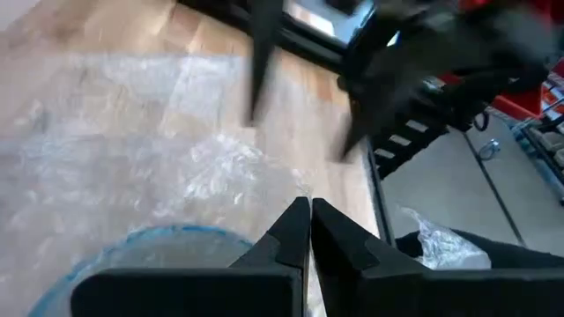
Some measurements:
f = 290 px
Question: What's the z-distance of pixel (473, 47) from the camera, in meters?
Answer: Its depth is about 0.134 m.

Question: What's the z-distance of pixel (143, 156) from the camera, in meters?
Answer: Its depth is about 0.225 m.

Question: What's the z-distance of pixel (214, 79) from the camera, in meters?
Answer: Its depth is about 0.318 m.

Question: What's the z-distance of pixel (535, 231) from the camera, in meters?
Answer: Its depth is about 2.029 m.

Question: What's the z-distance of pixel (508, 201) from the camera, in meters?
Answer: Its depth is about 2.128 m.

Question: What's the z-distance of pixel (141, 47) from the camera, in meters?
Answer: Its depth is about 0.295 m.

